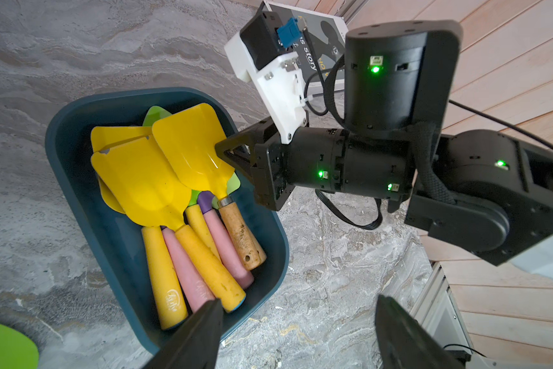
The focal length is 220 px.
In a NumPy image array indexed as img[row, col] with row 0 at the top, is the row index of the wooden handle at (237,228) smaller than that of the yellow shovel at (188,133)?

no

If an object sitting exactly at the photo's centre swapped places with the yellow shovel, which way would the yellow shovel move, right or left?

right

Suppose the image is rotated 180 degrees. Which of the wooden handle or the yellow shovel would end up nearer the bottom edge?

the yellow shovel

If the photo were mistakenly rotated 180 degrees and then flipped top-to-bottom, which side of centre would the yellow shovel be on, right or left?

right

